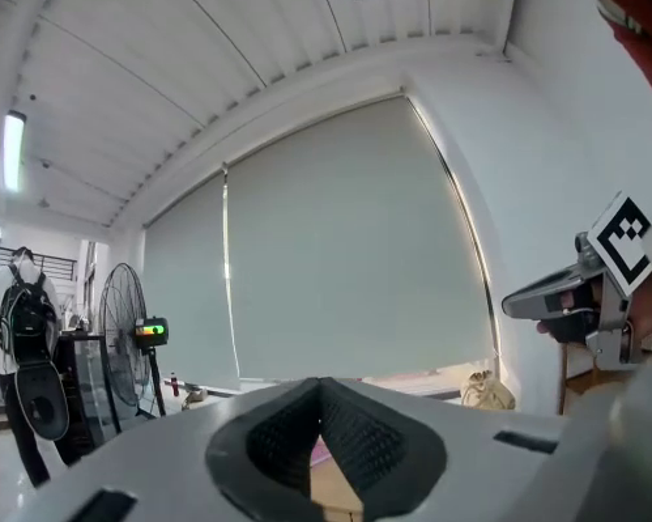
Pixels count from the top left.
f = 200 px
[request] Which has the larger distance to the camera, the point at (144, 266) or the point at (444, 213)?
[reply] the point at (144, 266)
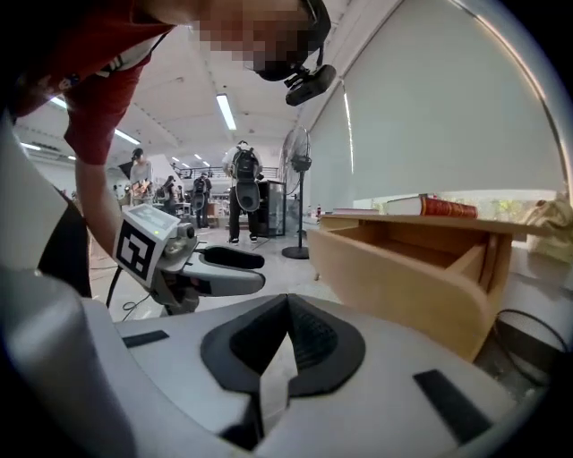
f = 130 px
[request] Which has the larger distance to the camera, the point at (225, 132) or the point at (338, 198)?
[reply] the point at (225, 132)
